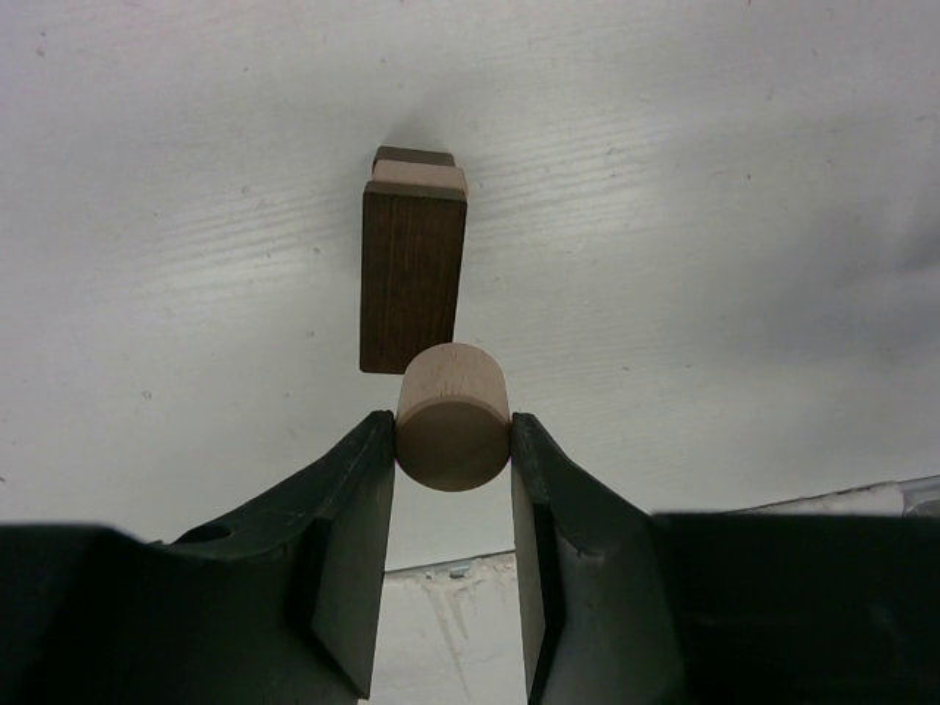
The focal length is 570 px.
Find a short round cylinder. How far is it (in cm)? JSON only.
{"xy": [454, 394], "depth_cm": 13.5}
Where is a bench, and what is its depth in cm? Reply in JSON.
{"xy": [705, 222], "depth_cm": 25.6}
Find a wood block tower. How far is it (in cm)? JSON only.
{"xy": [413, 279], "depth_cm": 17.4}
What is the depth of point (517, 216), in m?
0.25
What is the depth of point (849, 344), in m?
0.30
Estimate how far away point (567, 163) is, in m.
0.24
